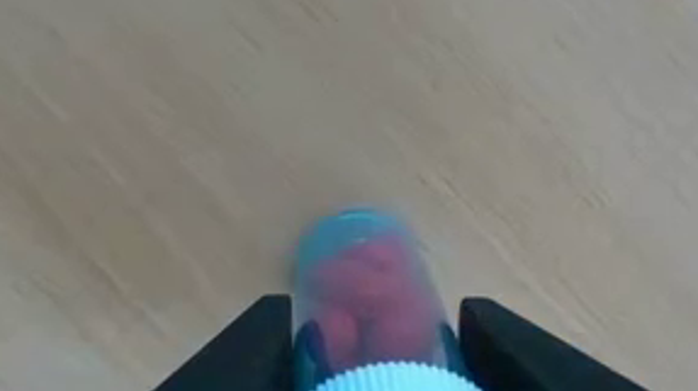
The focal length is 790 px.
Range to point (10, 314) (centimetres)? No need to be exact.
13 centimetres
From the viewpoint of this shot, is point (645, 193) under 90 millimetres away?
no
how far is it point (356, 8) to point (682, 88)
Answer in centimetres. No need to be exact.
6 centimetres
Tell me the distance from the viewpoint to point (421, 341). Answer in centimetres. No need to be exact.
9 centimetres
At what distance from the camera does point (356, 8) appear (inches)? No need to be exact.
5 inches
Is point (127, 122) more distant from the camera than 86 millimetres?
yes
